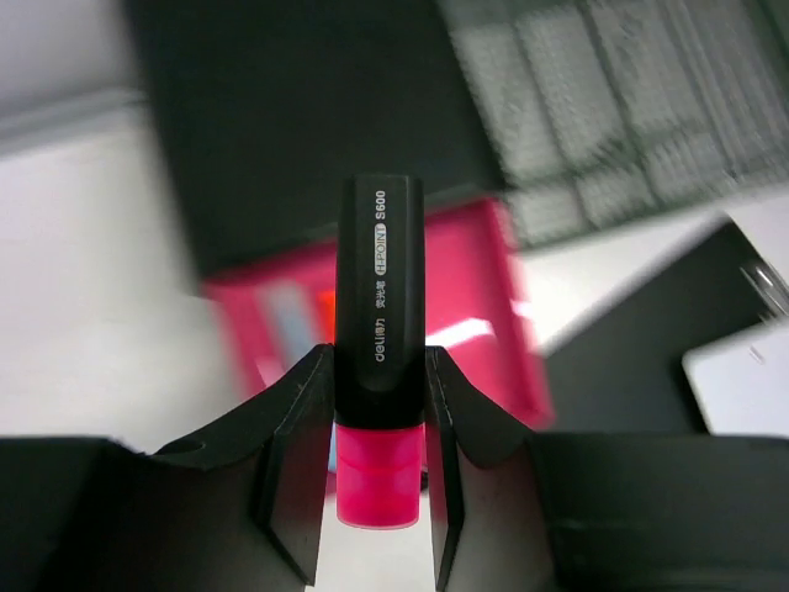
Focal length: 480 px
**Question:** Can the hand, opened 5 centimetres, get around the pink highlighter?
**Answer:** yes

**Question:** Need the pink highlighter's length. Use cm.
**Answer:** 10.0 centimetres

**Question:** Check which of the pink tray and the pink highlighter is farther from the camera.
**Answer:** the pink tray

